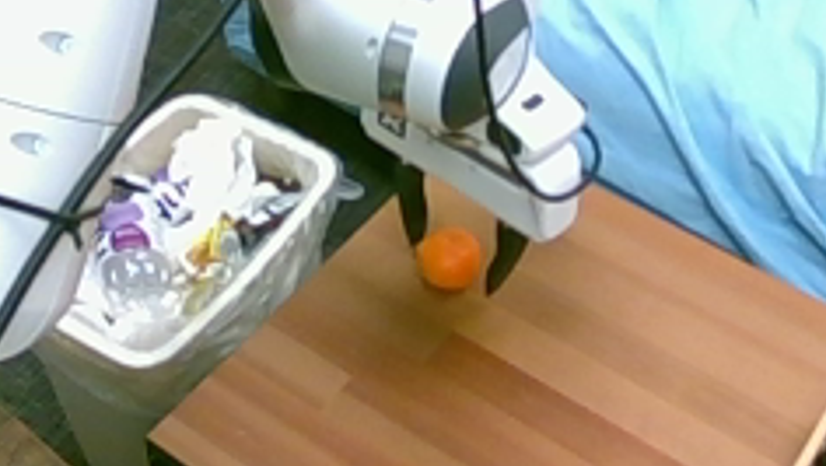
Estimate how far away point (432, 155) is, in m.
1.112
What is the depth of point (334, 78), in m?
0.935
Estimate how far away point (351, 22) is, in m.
0.917
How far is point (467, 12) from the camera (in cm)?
90.4
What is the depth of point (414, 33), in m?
0.903
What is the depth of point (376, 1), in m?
0.918
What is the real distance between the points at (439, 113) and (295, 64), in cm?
10.4
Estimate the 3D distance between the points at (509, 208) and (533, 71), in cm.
10.7
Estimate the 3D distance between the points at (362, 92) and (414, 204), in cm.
25.5
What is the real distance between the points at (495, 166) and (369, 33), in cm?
19.8
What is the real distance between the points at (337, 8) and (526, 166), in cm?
19.7
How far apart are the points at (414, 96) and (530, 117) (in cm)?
13.3
